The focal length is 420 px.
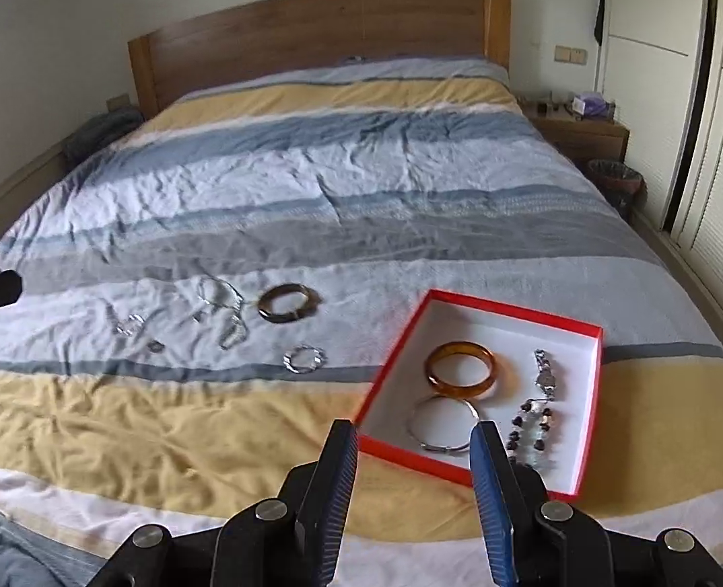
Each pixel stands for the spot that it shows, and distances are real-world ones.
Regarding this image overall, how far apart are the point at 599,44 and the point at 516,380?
202.5 cm

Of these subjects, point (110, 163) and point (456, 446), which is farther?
point (110, 163)

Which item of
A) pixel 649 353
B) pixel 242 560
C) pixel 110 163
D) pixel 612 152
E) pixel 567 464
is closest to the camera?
pixel 242 560

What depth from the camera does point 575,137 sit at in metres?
1.512

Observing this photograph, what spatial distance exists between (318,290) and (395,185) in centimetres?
34.9

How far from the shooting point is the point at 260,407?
415mm

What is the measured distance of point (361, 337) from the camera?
18.78 inches

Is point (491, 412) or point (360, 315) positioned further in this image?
point (360, 315)

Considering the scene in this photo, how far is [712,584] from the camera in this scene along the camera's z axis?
0.127 ft

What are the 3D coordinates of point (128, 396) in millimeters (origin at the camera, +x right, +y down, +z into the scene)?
(-290, 118, 442)

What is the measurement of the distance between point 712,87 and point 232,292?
1502 mm

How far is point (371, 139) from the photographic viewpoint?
1.067 metres

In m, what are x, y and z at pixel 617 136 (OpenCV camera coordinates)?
(1.092, -0.720, 1.478)

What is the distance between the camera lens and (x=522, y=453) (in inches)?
13.25

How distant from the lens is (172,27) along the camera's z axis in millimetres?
1594

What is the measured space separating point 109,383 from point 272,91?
1.347 metres

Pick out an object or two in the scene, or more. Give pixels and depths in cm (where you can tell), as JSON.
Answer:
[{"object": "dark bangle", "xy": [288, 304]}, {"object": "red tray", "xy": [590, 400]}, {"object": "striped bed", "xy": [243, 407], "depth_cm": 41.7}, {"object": "amber bangle", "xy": [462, 376]}]

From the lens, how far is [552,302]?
48.0cm
